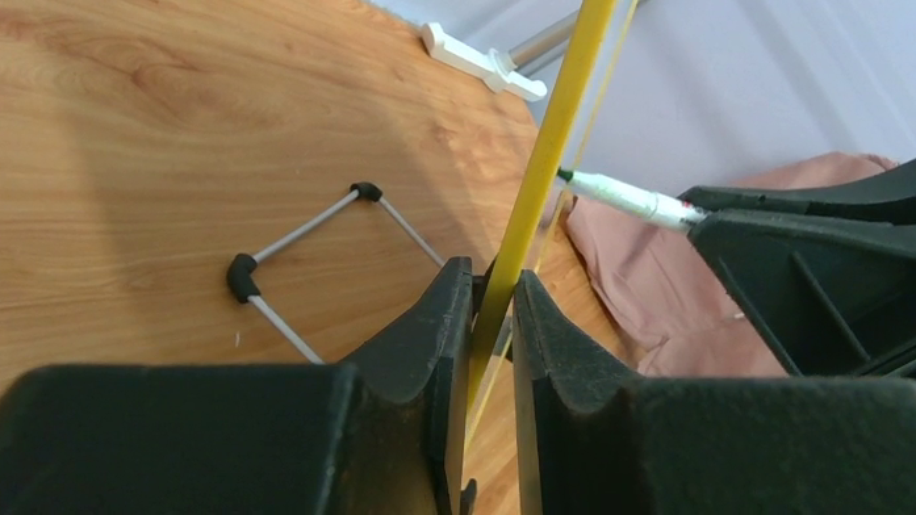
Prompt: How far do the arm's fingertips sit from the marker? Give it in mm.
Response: ~61mm.

